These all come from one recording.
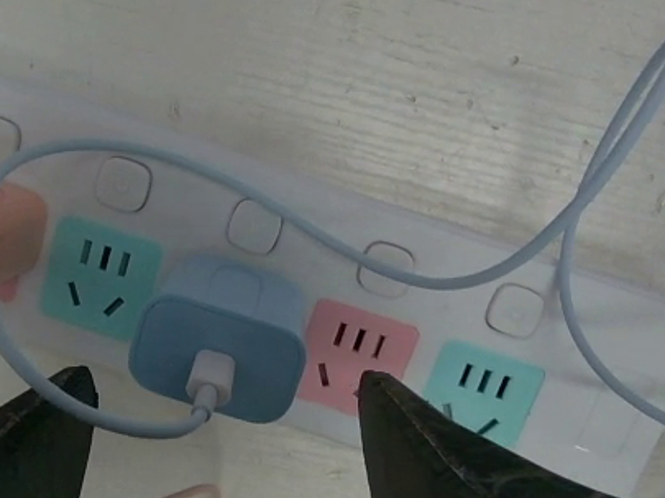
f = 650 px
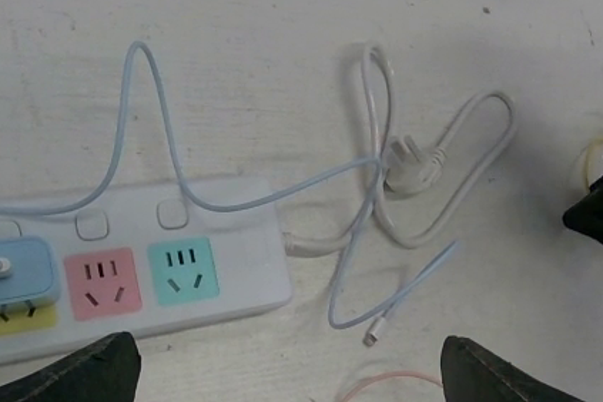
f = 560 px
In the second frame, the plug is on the right.
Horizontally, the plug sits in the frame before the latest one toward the left.
